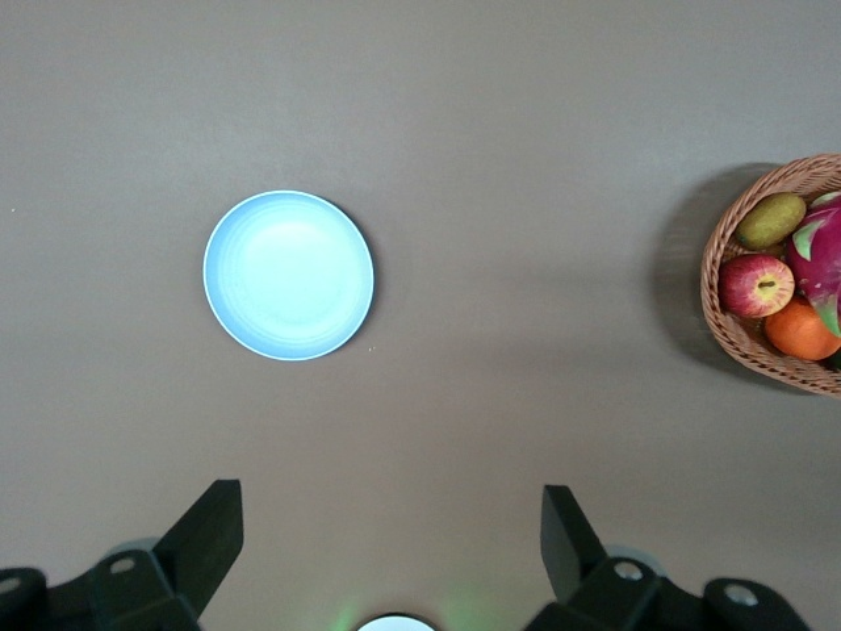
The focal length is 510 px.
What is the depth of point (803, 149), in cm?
58.2
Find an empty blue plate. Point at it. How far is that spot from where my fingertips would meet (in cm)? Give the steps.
Where the fingertips would meet: pixel (392, 513), depth ≈ 16.4 cm
Empty blue plate: pixel (288, 274), depth ≈ 60.9 cm
Forward = object depth - fingertip depth = 60.9 - 16.4 = 44.5 cm
Right of the fingertips ≈ -15.3 cm
Down from the fingertips ≈ -11.9 cm
Distance = √(forward² + right² + down²) = √(44.5² + (-15.3)² + (-11.9)²) = 48.5 cm
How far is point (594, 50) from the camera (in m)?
0.560
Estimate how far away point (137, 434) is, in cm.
66.0
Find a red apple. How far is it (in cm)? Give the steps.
Location: (754, 285)
Edge pixels: (756, 254), (756, 320)
Size in the image = 320 - 254 = 66 px
Physical size ≈ 7.1 cm
Depth = focal length × physical size / size in the image = 510 × 7.1 / 66 = 54.9 cm
